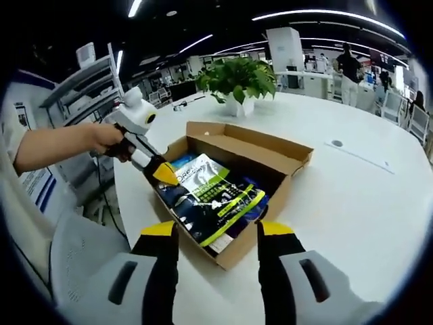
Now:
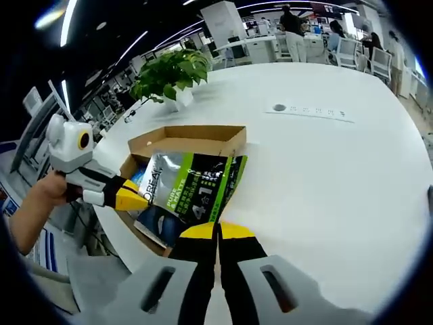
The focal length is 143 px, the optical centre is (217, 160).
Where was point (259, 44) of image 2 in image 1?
[315, 80]
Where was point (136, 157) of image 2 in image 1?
[190, 140]
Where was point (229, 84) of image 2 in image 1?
[290, 108]
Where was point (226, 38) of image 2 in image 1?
[285, 65]
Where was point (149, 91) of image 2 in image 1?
[215, 86]
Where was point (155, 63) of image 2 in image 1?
[232, 61]
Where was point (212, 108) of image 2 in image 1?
[273, 124]
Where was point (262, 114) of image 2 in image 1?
[322, 144]
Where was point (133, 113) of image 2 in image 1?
[185, 104]
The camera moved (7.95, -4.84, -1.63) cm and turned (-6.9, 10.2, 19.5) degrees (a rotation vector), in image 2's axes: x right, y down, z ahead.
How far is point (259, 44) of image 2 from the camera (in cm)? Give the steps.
In image 1: (315, 80)
Lens distortion: too large to triangulate
Depth ~ 203.4 cm
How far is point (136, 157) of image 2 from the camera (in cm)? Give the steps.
In image 1: (190, 140)
Lens distortion: too large to triangulate
Depth ~ 36.6 cm
